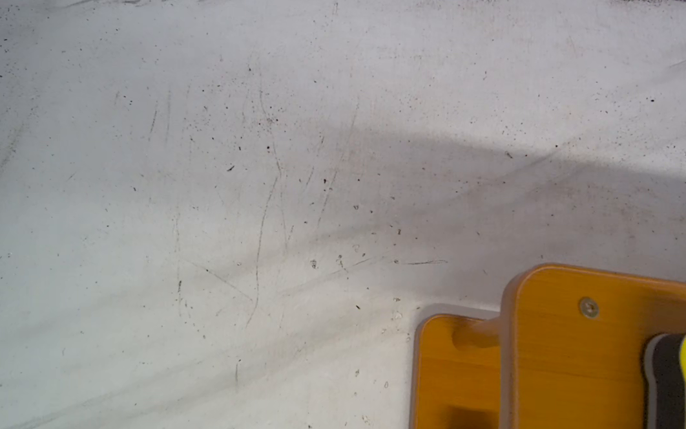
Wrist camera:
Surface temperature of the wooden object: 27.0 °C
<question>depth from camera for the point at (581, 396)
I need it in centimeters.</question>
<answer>16.2</answer>
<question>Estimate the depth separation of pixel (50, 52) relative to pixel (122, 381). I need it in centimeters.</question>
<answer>7.6</answer>
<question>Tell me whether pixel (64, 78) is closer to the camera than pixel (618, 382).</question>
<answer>no</answer>
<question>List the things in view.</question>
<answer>A marked whitish surface, a wooden object with a screw in it, and part of a black and yellow item.</answer>
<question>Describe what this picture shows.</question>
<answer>An orange-brown wooden object with rounded corners and a screw sits at the lower right of a scuffed, speckled white surface, with a black and yellow item at the right edge.</answer>
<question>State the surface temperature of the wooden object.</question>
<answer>The wooden object's surface temperature is 27.0 °C.</answer>
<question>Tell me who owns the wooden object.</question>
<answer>Can't tell from the photo.</answer>
